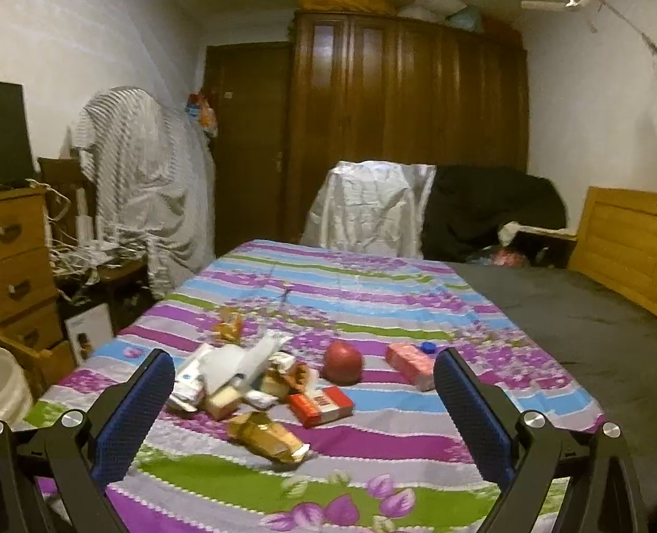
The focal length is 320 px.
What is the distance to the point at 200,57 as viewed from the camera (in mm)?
2458

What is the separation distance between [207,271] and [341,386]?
0.677m

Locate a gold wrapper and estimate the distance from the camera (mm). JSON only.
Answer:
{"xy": [267, 438], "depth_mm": 351}

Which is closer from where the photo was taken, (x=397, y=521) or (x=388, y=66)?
(x=397, y=521)

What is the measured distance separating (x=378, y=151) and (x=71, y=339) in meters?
2.176

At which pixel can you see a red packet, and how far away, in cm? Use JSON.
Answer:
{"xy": [319, 405], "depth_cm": 45.0}

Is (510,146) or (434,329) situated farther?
(510,146)

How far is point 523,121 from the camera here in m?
2.117

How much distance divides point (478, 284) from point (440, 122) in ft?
4.902

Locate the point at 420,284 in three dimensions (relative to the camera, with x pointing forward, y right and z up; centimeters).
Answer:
(114.8, 33.8, -6.6)

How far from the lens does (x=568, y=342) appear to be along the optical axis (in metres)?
0.706

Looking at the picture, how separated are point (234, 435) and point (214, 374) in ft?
0.345

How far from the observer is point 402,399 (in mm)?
513

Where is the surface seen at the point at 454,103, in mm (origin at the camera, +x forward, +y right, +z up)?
(2106, 988, 1230)

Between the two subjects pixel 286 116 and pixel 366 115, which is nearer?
pixel 366 115

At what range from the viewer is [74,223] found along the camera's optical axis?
4.030ft

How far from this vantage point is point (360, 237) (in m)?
1.823

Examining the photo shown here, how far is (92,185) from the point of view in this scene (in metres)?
1.336

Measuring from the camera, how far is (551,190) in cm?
177.6
